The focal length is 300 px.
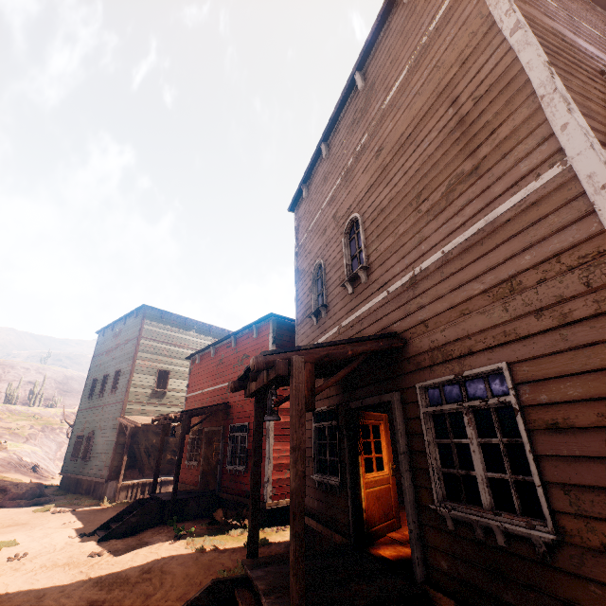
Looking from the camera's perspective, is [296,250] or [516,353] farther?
[296,250]

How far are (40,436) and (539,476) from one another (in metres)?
47.5

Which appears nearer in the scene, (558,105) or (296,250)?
(558,105)

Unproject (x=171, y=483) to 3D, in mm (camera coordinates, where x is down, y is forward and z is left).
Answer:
(8711, 14633, 6333)

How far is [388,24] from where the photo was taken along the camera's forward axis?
666 centimetres

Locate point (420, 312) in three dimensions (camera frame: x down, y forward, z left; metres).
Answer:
(0.15, 4.52, -1.76)

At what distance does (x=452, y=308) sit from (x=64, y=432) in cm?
4939

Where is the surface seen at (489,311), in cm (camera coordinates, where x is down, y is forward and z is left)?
(10, 345, -212)

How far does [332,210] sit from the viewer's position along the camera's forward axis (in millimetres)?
8352

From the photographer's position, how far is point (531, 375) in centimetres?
293

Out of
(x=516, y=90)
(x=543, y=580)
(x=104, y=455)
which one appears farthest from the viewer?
(x=104, y=455)

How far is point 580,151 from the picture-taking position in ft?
9.09

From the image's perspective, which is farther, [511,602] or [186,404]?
[186,404]

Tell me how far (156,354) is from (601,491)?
21.5m

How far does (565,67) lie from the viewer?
359cm

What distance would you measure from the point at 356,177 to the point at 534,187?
15.0ft

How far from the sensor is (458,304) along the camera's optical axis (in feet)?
12.7

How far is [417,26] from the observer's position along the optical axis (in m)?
5.62

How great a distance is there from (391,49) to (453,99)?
3.08 m

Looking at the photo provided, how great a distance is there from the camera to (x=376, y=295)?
18.7ft

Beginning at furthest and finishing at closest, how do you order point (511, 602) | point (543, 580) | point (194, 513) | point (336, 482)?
point (194, 513) > point (336, 482) > point (511, 602) > point (543, 580)

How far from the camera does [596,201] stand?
261 centimetres

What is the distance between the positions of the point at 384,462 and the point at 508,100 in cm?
651
